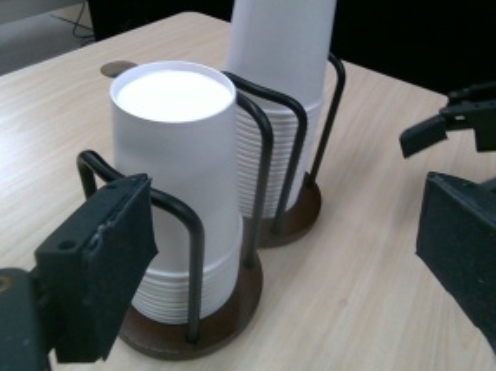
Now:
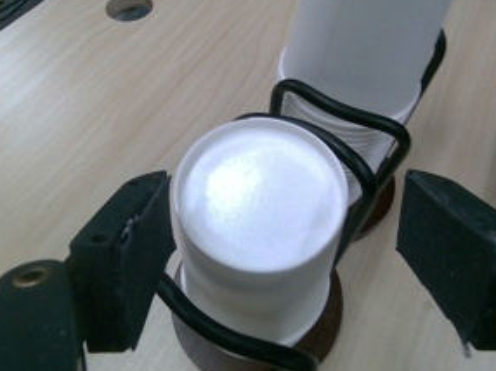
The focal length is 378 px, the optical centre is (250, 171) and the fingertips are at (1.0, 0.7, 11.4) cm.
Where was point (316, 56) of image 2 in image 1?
[241, 53]
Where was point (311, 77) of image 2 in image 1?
[237, 70]
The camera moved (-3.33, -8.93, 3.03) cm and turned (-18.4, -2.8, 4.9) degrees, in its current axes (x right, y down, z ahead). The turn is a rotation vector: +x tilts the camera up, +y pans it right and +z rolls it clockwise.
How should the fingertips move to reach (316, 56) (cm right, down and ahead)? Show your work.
Same point in image 1: (241, 53)
Lens distortion: small
Without the rotation = (241, 53) rotated by (18.4, 2.8, -4.9) degrees = (242, -100)
Shift in y = -100 - 56 = -156 px
Pixels from centre = -100 - 171 = -271 px
Depth = (focal length * move down - pixels from centre * move ahead) / shift = (378 * (-8.93) - (-271) * 3.03) / (-156) = (-3375.54 - (-821.13)) / (-156) = -2554.41 / (-156) = 16.4 cm
Right of the camera = (x - centre x) * depth / focal length = (316 - 250) * 16.4 / 378 = 2.9 cm
Down from the camera = (y - centre y) * depth / focal length = (56 - 171) * 16.4 / 378 = -5.0 cm
Offset = (right, down, depth) - fingertips = (2.9, -5.0, 16.4) - (1.0, 0.7, 11.4) = (1.9, -5.7, 5.0) cm
If I closed now, would that point be between the fingertips? no
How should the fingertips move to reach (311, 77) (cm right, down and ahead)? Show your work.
Same point in image 1: (237, 70)
Lens distortion: small
Without the rotation = (237, 70) rotated by (18.4, 2.8, -4.9) degrees = (239, -77)
Shift in y = -77 - 77 = -154 px
Pixels from centre = -77 - 171 = -248 px
Depth = (focal length * move down - pixels from centre * move ahead) / shift = (378 * (-8.93) - (-248) * 3.03) / (-154) = (-3375.54 - (-751.44)) / (-154) = -2624.1 / (-154) = 17.0 cm
Right of the camera = (x - centre x) * depth / focal length = (311 - 250) * 17.0 / 378 = 2.7 cm
Down from the camera = (y - centre y) * depth / focal length = (77 - 171) * 17.0 / 378 = -4.2 cm
Offset = (right, down, depth) - fingertips = (2.7, -4.2, 17.0) - (1.0, 0.7, 11.4) = (1.7, -4.9, 5.6) cm
If I closed now, would that point be between the fingertips? no
